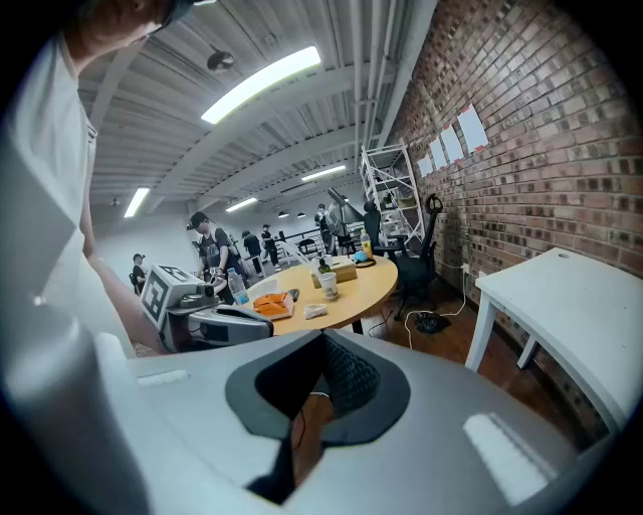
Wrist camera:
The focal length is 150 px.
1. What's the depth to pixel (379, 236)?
The camera is 2.232 m from pixel (379, 236).
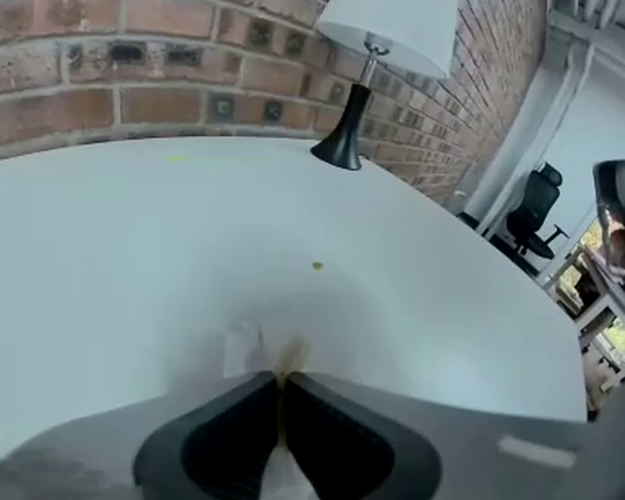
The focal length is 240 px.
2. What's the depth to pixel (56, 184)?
The camera is 0.155 m from pixel (56, 184).
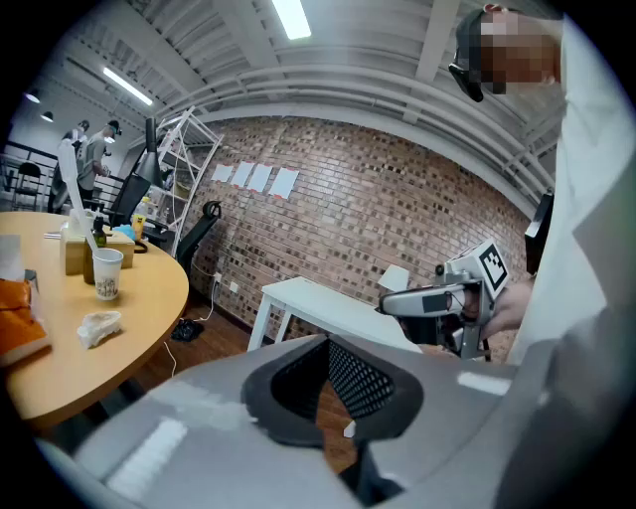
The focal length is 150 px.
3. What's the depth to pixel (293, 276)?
The camera is 1.304 m from pixel (293, 276).
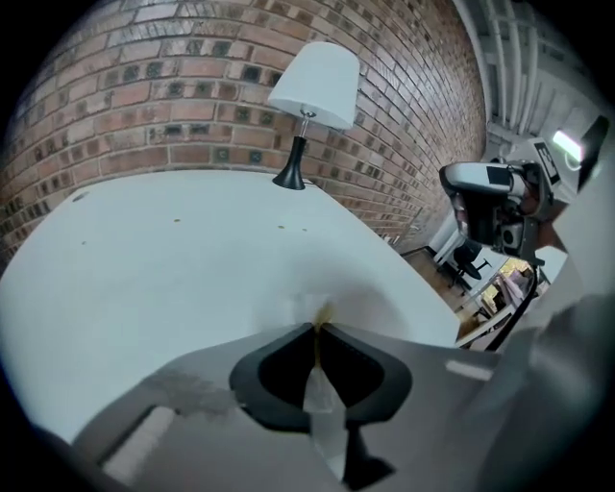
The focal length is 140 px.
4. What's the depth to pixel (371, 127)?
The camera is 0.472 m from pixel (371, 127).
